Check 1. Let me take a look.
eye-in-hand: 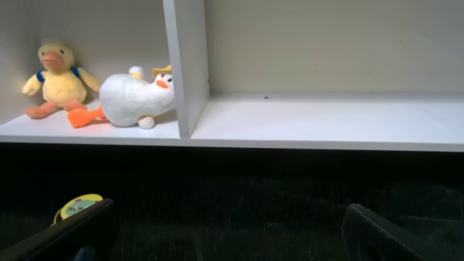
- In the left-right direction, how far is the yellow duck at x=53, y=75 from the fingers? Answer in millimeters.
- left: 307 millimetres
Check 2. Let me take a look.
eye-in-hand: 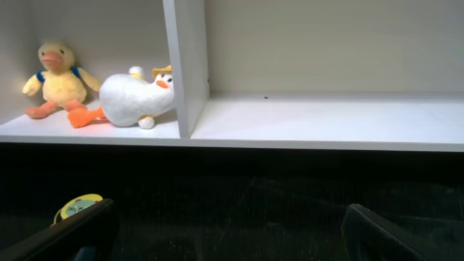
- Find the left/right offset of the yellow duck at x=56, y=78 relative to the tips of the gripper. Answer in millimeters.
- left: 302 millimetres
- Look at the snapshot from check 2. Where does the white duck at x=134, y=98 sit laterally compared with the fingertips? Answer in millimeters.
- left: 140 millimetres
